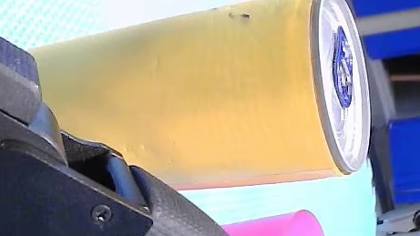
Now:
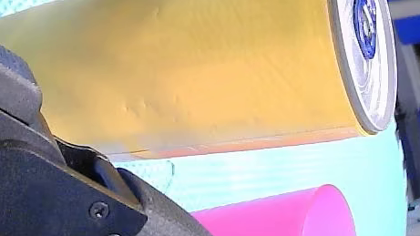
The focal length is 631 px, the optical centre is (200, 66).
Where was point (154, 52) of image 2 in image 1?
[153, 101]
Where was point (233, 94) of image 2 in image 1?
[225, 140]
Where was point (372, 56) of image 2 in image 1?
[348, 105]
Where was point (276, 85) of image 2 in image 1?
[264, 133]
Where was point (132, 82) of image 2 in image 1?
[132, 127]
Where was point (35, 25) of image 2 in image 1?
[38, 70]
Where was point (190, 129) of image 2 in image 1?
[185, 169]
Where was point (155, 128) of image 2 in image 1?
[152, 168]
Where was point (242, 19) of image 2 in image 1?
[234, 74]
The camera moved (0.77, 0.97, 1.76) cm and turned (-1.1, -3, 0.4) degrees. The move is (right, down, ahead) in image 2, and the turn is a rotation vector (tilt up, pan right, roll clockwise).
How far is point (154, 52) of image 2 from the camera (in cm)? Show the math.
Same point in image 1: (153, 101)
Lens distortion: small
Corrected for the turn = (153, 101) rotated by (1.1, 3, -0.4) degrees = (186, 89)
Parallax in y = 89 - 52 = 37 px
Pixels from centre = 89 - 66 = 23 px
Depth = (focal length * move down - pixels from centre * move ahead) / parallax = (631 * 0.97 - 23 * 1.76) / 37 = (612.07 - 40.48) / 37 = 571.59 / 37 = 15.4 cm
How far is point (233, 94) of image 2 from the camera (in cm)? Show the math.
Same point in image 1: (225, 140)
Lens distortion: small
Corrected for the turn = (225, 140) rotated by (1.1, 3, -0.4) degrees = (259, 128)
Parallax in y = 128 - 94 = 34 px
Pixels from centre = 128 - 66 = 62 px
Depth = (focal length * move down - pixels from centre * move ahead) / parallax = (631 * 0.97 - 62 * 1.76) / 34 = (612.07 - 109.12) / 34 = 502.95 / 34 = 14.8 cm
